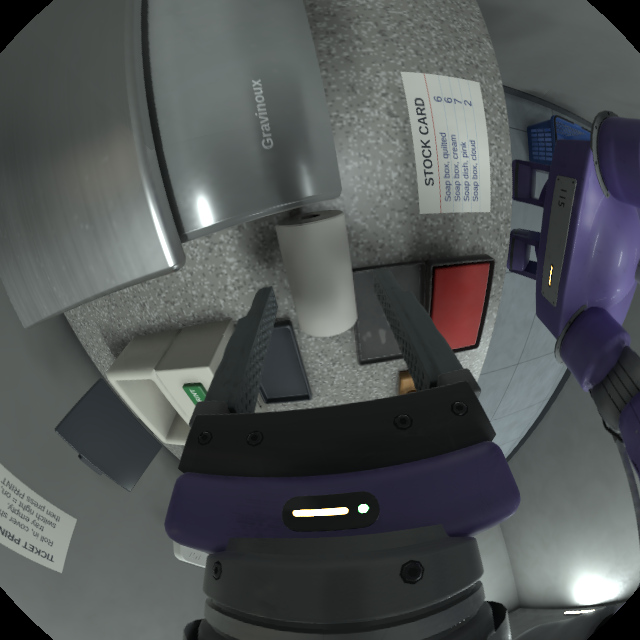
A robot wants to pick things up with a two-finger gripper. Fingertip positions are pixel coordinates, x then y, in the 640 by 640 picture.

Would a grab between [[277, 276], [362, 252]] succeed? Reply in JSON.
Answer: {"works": true}

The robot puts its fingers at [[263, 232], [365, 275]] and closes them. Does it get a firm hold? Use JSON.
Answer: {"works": true}

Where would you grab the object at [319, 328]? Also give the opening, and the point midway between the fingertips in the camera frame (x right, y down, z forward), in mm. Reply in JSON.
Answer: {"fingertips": [[276, 276], [364, 262]], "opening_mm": 70, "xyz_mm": [0, -40, 195]}

